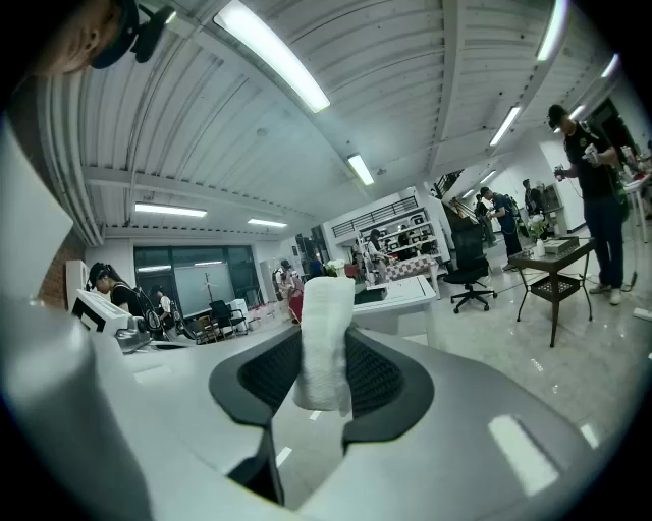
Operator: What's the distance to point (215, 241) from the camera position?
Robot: I'd say 417.3 cm.
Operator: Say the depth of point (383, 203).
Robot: It's about 530.1 cm away.
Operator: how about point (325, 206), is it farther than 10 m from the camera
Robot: no
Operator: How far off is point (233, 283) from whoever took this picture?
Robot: Roughly 449.1 cm.
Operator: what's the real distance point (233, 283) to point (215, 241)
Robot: 144.7 cm
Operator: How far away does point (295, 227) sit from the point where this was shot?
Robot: Roughly 496.3 cm from the viewpoint.
